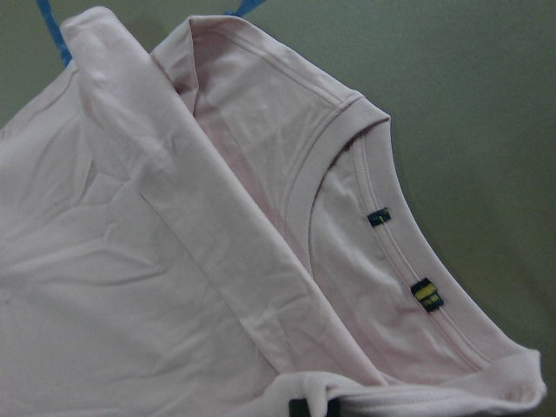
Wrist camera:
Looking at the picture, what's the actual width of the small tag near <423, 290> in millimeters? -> 12
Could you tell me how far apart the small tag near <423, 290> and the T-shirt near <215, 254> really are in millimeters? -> 128
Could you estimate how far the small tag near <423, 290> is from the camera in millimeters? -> 230
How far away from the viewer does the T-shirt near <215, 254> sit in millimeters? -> 258
